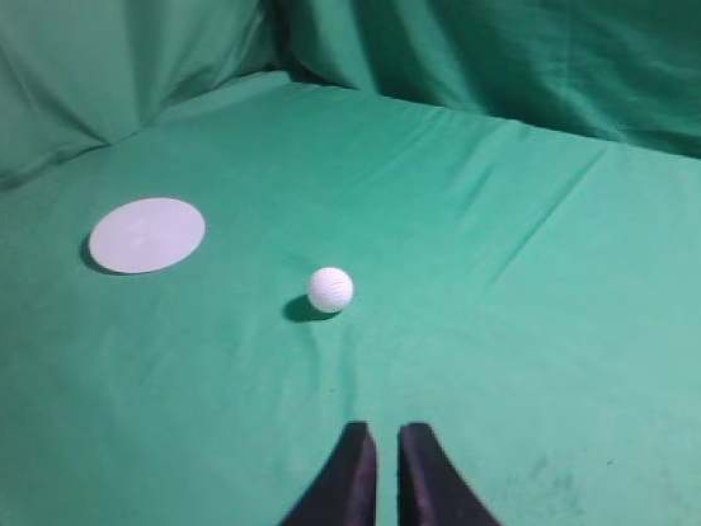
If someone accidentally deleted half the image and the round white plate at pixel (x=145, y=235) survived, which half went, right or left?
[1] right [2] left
1
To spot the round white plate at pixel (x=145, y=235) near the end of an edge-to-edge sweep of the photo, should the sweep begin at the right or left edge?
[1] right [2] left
1
